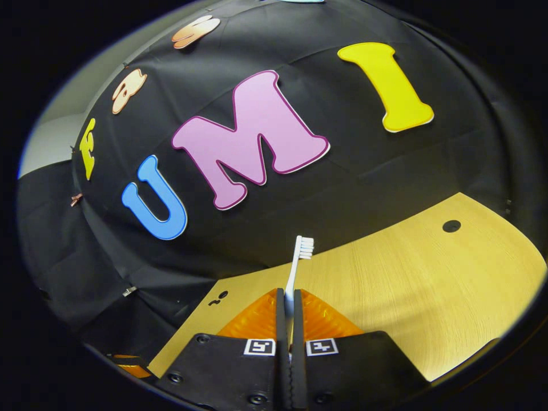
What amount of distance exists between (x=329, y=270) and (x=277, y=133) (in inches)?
17.65

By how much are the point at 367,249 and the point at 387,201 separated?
0.555ft

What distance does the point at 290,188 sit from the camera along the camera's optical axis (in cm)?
47.8

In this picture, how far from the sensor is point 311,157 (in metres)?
0.43

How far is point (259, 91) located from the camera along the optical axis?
36.5cm

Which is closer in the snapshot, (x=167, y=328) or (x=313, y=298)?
(x=313, y=298)

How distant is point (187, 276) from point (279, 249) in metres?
0.56

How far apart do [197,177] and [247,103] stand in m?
0.28

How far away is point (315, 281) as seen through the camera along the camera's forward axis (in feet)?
1.57

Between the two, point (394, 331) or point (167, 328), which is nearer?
point (394, 331)

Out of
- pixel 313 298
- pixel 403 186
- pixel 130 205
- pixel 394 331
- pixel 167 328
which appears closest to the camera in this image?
pixel 313 298

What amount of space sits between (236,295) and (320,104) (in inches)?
30.06

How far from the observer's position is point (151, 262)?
2.550ft

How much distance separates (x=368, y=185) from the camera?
43.4cm

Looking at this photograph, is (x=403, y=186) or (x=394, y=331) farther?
(x=403, y=186)

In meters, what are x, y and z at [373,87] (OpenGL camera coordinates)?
(0.227, 0.323, -0.301)

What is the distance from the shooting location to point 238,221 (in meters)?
0.56

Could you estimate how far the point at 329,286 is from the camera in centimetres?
42.5

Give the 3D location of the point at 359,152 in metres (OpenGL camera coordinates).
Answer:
(0.207, 0.148, -0.397)

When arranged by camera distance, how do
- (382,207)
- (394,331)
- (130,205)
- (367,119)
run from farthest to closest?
(130,205), (382,207), (367,119), (394,331)

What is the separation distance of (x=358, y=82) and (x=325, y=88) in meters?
0.09

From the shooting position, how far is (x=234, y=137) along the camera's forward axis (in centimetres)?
43.1

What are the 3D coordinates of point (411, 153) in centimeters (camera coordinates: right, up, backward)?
(35.0, 15.6, -35.8)
